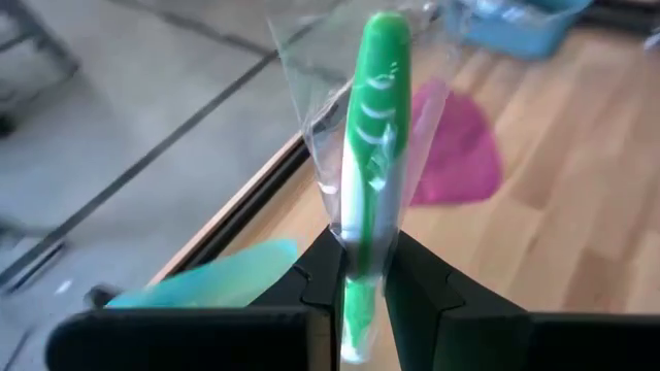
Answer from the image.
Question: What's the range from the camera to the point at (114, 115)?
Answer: 204.9 cm.

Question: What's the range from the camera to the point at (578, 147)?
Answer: 40.1 cm.

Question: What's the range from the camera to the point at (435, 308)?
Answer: 6.0 cm.

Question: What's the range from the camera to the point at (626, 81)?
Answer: 45.1 cm.

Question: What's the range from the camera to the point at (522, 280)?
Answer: 32.1 cm.

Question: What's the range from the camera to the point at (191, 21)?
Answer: 271.9 cm.

